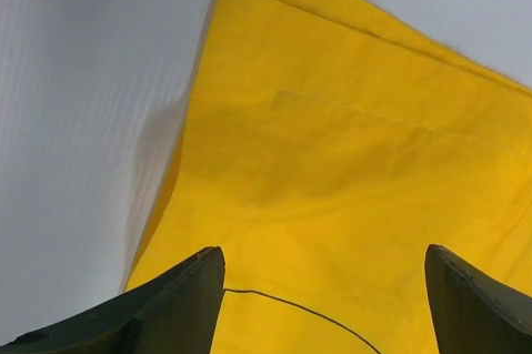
- the yellow cloth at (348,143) along-axis distance ahead of gripper: 12.5 centimeters
- the yellow cloth lateral side vs the fingertips: right
